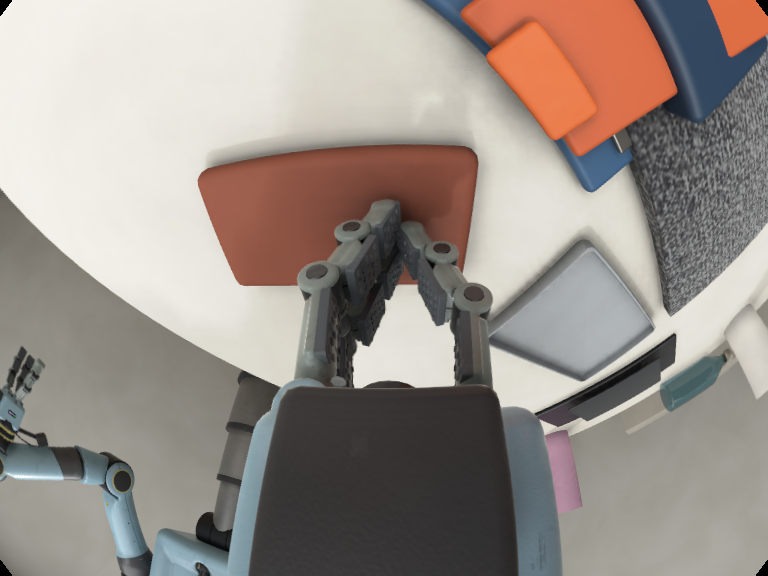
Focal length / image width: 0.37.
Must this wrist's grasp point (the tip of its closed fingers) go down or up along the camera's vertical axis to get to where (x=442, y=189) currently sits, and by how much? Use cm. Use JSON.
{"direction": "up", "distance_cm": 2.7}

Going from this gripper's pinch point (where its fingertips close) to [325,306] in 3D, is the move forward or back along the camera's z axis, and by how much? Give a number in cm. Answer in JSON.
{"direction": "back", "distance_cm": 6.0}

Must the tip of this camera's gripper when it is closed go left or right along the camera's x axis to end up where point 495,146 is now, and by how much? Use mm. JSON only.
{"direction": "right", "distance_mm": 52}

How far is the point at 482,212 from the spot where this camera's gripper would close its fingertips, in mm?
59

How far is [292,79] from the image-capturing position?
0.111 metres

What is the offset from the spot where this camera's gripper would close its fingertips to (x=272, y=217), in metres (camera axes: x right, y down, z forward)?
(-0.071, -0.017, 0.004)

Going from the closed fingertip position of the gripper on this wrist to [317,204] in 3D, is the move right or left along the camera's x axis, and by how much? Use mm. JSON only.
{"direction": "left", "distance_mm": 43}

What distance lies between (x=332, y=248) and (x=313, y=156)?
55 mm

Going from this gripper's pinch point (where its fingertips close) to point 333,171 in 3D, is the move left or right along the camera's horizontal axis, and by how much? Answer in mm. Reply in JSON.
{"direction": "left", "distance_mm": 33}

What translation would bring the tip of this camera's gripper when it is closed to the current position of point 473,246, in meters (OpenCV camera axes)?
(0.050, -0.004, 0.034)

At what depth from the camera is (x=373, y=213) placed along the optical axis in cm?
12.4

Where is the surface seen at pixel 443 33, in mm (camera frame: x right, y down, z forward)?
(28, -120, 93)

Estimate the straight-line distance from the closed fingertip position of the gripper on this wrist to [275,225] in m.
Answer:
0.071

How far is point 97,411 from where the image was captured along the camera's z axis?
29.30 inches

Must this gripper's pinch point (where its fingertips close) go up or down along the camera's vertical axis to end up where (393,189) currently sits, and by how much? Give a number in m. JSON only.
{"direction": "up", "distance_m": 0.026}

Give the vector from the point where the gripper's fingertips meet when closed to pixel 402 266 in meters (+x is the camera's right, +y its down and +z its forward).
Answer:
(0.002, 0.011, 0.013)

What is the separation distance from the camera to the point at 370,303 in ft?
0.393

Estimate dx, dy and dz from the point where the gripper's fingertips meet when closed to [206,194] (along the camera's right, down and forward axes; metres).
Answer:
(-0.111, -0.032, -0.008)

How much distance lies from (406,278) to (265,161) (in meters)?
0.107

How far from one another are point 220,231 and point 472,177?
5.86 inches
